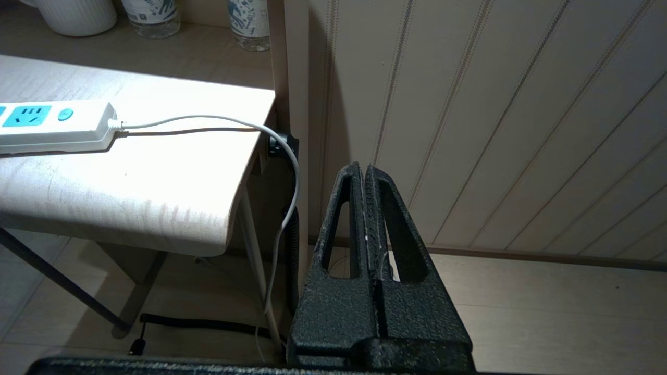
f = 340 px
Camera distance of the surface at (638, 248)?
Somewhere near 44.0 in.
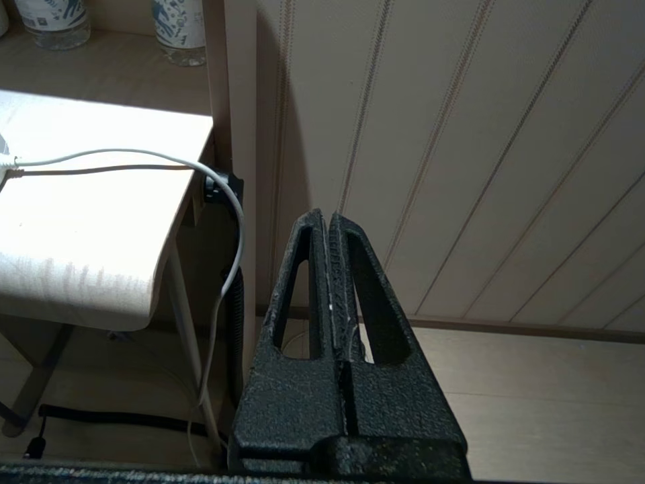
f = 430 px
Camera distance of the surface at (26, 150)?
Somewhere near 14.1 in.
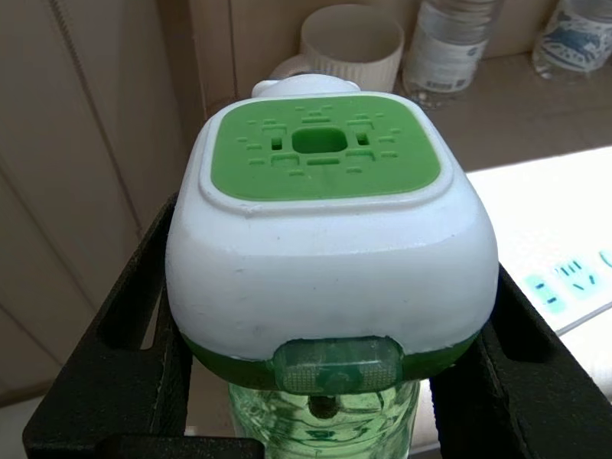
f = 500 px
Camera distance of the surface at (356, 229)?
Somewhere near 3.1 in.
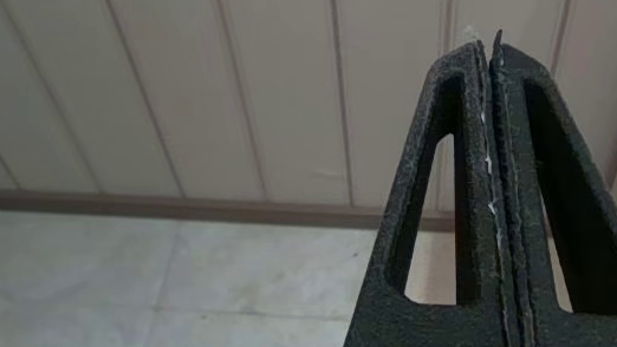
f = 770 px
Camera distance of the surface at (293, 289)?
Somewhere near 42.3 in.
